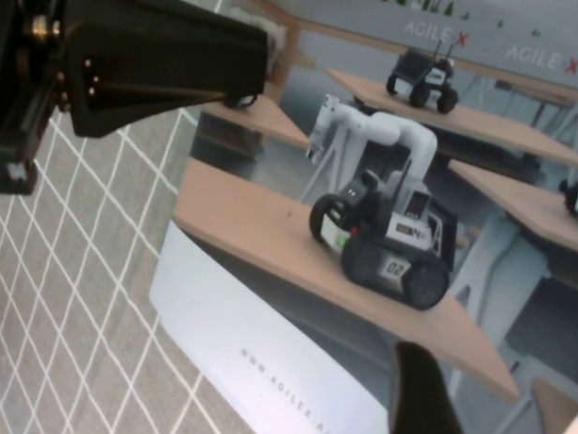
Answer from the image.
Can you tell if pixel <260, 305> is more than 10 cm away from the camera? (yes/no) yes
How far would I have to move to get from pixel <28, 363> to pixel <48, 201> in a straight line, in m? roughly 0.131 m
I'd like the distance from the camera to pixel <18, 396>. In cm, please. roughly 46.5 cm
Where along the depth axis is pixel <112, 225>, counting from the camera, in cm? roughly 36.4 cm
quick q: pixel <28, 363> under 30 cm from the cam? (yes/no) no
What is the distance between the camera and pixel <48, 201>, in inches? roughly 17.2 in
